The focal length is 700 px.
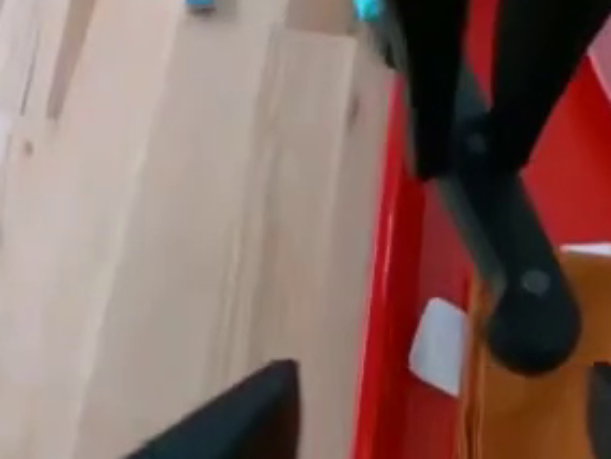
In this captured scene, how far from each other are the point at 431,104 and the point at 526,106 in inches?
0.83

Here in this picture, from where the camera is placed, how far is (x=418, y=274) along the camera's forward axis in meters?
0.312

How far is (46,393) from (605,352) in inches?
9.32

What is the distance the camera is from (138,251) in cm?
32.6

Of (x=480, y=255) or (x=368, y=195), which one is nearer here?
(x=480, y=255)

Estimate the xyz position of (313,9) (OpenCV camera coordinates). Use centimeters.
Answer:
(0.5, -11.4, 37.4)

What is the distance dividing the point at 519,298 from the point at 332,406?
6.78 inches

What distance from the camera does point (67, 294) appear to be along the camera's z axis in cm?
31.9

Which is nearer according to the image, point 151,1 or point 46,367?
point 46,367

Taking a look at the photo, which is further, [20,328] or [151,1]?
[151,1]

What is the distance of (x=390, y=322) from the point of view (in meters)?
0.293

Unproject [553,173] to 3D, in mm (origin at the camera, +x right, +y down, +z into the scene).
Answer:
(121, -27, 330)

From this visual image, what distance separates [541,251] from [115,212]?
234 mm

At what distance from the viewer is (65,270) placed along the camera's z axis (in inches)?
12.74

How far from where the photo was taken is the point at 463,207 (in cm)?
15.3

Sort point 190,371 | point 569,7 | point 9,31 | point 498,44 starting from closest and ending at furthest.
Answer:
point 569,7 → point 498,44 → point 190,371 → point 9,31

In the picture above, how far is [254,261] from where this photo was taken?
322mm

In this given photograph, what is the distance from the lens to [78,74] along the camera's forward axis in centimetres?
36.2

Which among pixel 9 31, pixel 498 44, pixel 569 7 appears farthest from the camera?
pixel 9 31

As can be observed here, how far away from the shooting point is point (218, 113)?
35.2cm

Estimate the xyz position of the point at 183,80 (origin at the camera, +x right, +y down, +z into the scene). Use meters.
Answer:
(-0.059, -0.073, 0.359)

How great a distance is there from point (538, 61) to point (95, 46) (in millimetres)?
278

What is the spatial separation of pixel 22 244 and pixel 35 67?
9.3 cm
